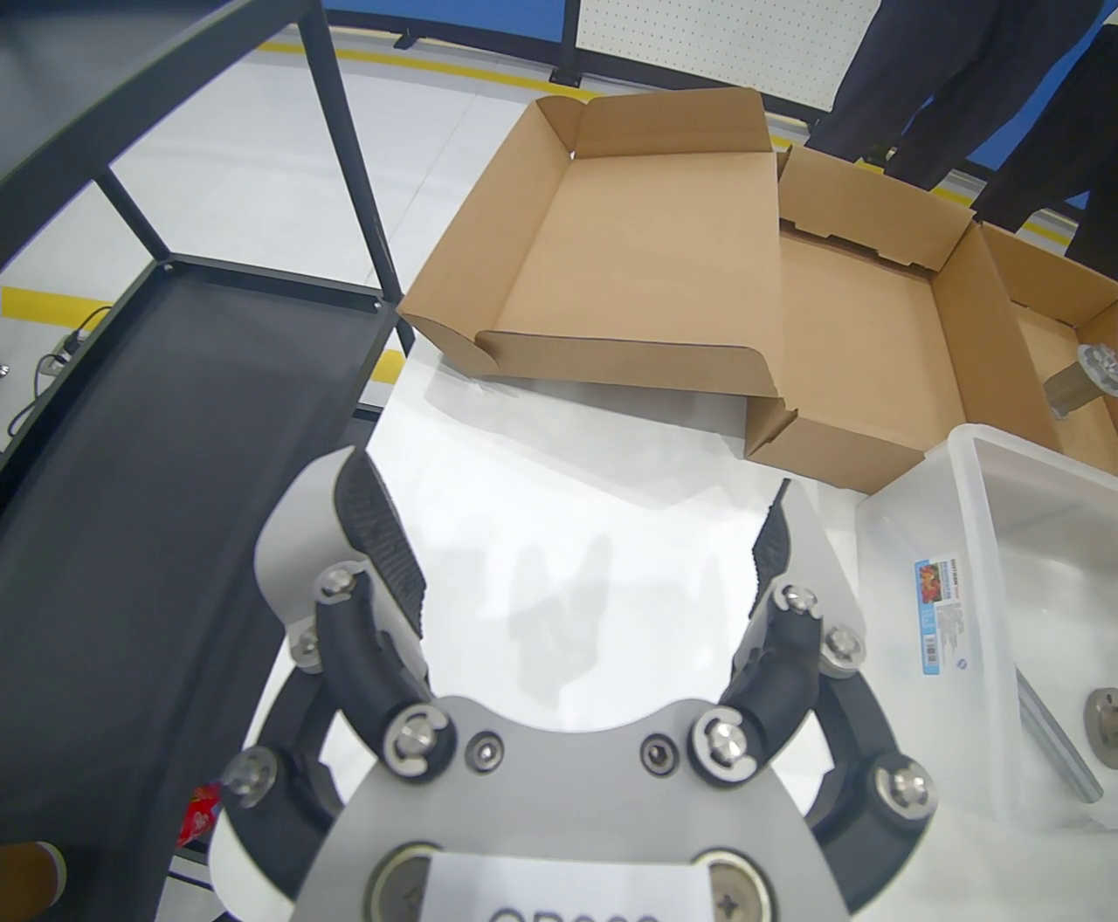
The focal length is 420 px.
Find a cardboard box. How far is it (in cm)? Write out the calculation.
Location: (615, 248)
Opposite edges: (452, 221), (778, 243)
Size in the image = sqrt((778 - 452)^2 + (243 - 221)^2) = 327 px
Actual size: about 24.5 cm
Depth = focal length * actual size / size in the image = 420 * 24.5 / 327 = 31.5 cm
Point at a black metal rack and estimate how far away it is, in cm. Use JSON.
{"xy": [141, 481], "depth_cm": 43.0}
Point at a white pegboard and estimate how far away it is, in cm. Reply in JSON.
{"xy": [793, 49], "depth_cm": 130.8}
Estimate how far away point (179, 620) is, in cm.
38.1
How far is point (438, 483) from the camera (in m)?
0.28
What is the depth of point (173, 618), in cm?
38.1
